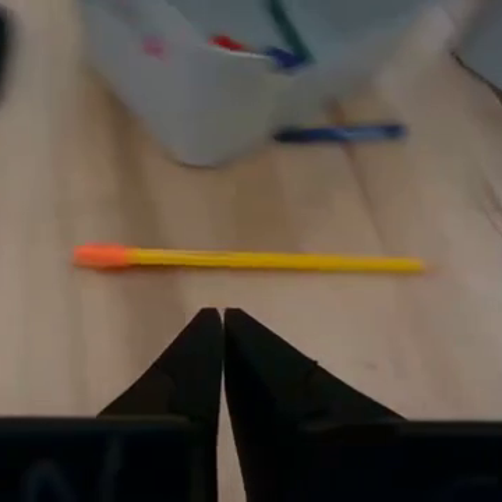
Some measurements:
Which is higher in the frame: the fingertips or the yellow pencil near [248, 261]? the yellow pencil near [248, 261]
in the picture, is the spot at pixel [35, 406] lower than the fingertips yes
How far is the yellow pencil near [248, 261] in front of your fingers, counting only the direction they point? 108mm
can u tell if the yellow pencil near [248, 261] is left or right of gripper right
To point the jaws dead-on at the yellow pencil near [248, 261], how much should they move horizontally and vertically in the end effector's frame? 19mm to the right and 22mm down
